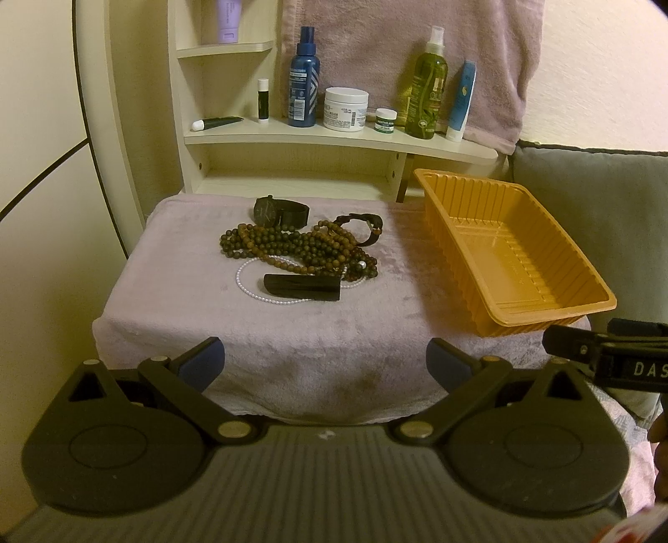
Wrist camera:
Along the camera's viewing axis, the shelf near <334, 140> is 402 mm out.
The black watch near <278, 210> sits 371 mm from the camera.
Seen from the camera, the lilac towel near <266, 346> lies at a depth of 270 mm.
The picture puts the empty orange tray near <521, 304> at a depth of 325 mm.
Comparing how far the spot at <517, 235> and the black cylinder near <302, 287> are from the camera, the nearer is the black cylinder near <302, 287>.
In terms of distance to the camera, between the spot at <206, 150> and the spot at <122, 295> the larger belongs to the spot at <206, 150>.
